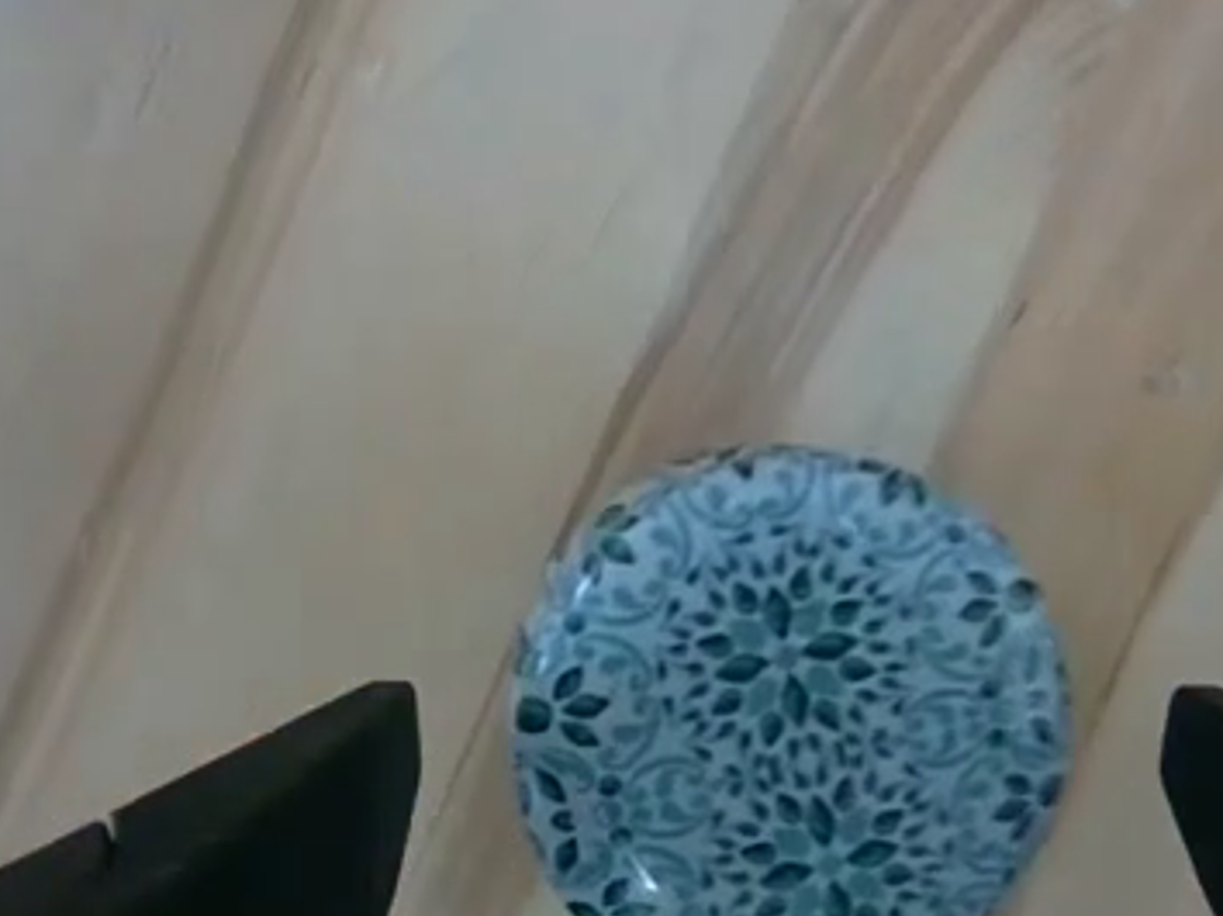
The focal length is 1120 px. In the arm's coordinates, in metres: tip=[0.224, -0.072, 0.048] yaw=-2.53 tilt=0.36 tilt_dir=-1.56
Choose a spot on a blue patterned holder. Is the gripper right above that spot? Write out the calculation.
Blue patterned holder: at (792, 731)
Spot straight below the gripper: (729, 679)
Error right in the picture ≈ 0.008 m
Error up in the picture ≈ -0.007 m
Picture right, in the arm's axes = (cos(yaw), sin(yaw)) = (cos(-2.53), sin(-2.53)) = (-0.819, -0.574)
Picture up, in the arm's axes = (-sin(yaw), cos(yaw)) = (0.574, -0.819)
Move = error right × picture right + error up × picture up = 0.008 × (-0.819, -0.574) + (-0.007) × (0.574, -0.819) = (-0.011, 0.001) m
Target = tip + move = (0.224, -0.072) + (-0.011, 0.001) = (0.213, -0.071) m
Distance to move = √((-0.011)² + 0.001²) = 0.011 m
Lined up (within 0.02 m)? 0.011 < 0.02, so yes
